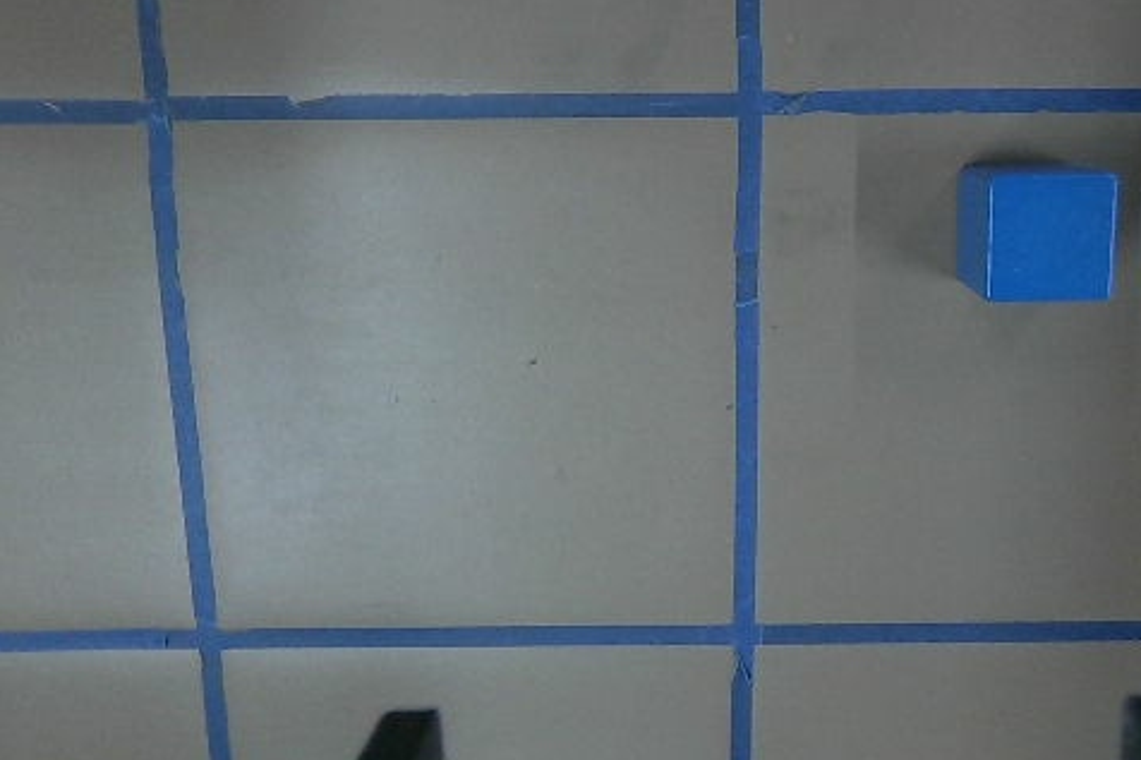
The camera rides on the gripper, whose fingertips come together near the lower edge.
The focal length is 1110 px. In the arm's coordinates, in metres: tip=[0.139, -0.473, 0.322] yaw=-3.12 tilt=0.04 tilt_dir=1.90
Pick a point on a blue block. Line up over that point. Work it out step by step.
Blue block: at (1036, 224)
Spot straight below the gripper: (717, 357)
Offset right in the picture ≈ 0.121 m
Offset up in the picture ≈ 0.057 m
Picture right, in the arm's axes = (cos(yaw), sin(yaw)) = (cos(-3.12), sin(-3.12)) = (-1.000, -0.022)
Picture up, in the arm's axes = (-sin(yaw), cos(yaw)) = (0.022, -1.000)
Move = offset right · picture right + offset up · picture up = 0.121 · (-1.000, -0.022) + 0.057 · (0.022, -1.000) = (-0.120, -0.060) m
Goal = tip + move = (0.139, -0.473) + (-0.120, -0.060) = (0.019, -0.533) m
Distance to move = √((-0.120)² + (-0.060)²) = 0.134 m
Lined up before moving (within 0.02 m)? 0.134 ≥ 0.02, so no
